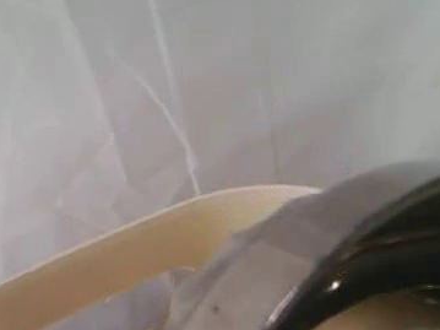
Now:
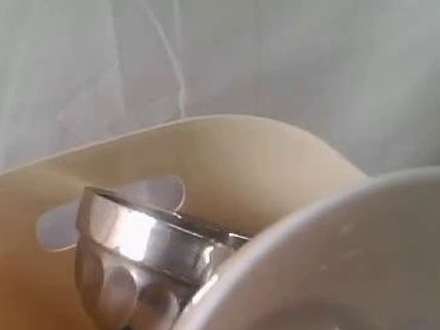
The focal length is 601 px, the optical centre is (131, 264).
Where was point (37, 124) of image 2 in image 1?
[33, 215]
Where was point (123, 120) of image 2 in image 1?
[128, 197]
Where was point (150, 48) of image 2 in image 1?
[145, 115]
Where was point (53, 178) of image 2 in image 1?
[38, 292]
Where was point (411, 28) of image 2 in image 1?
out of view
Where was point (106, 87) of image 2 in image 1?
[103, 165]
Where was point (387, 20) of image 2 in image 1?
[415, 41]
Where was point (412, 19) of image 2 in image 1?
out of view
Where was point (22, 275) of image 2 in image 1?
out of view
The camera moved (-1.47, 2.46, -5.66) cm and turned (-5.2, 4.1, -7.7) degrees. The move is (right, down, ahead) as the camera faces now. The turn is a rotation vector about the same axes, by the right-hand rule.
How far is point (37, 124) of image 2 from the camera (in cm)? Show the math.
Match in image 1: (33, 215)
Lens distortion: small
Without the rotation = (33, 215) rotated by (5.2, -4.1, 7.7) degrees = (-2, 143)
Disparity in x = -2 - 37 = -39 px
Pixels from centre = -2 - 131 = -133 px
Depth = (focal length * move right - pixels from centre * move ahead) / disparity = (601 * (-1.47) - (-133) * (-5.66)) / (-39) = (-883.47 - 752.78) / (-39) = -1636.25 / (-39) = 42.0 cm
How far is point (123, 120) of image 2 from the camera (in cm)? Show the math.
Match in image 1: (128, 197)
Lens distortion: small
Without the rotation = (128, 197) rotated by (5.2, -4.1, 7.7) degrees = (98, 138)
Disparity in x = 98 - 123 = -25 px
Pixels from centre = 98 - 131 = -33 px
Depth = (focal length * move right - pixels from centre * move ahead) / disparity = (601 * (-1.47) - (-33) * (-5.66)) / (-25) = (-883.47 - 186.78) / (-25) = -1070.25 / (-25) = 42.8 cm
